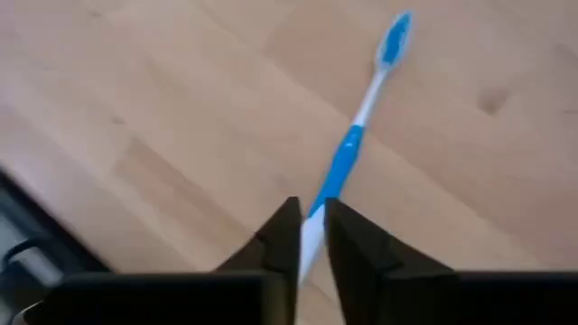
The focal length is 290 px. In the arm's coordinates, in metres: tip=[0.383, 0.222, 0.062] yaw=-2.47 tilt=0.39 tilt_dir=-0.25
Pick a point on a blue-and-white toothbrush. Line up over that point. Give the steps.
Blue-and-white toothbrush: pixel (390, 52)
Spot straight below the gripper: (333, 185)
Offset right in the picture ~ 0.031 m
Offset up in the picture ~ 0.078 m
Picture right, in the arm's axes = (cos(yaw), sin(yaw)) = (cos(-2.47), sin(-2.47)) = (-0.783, -0.622)
Picture up, in the arm's axes = (-sin(yaw), cos(yaw)) = (0.622, -0.783)
Move = offset right * picture right + offset up * picture up = 0.031 * (-0.783, -0.622) + 0.078 * (0.622, -0.783) = (0.024, -0.080) m
Target = tip + move = (0.383, 0.222) + (0.024, -0.080) = (0.407, 0.142) m
Distance to move = sqrt(0.024**2 + (-0.080)**2) = 0.084 m
Lined up before the move (within 0.02 m)? 0.084 >= 0.02, so no
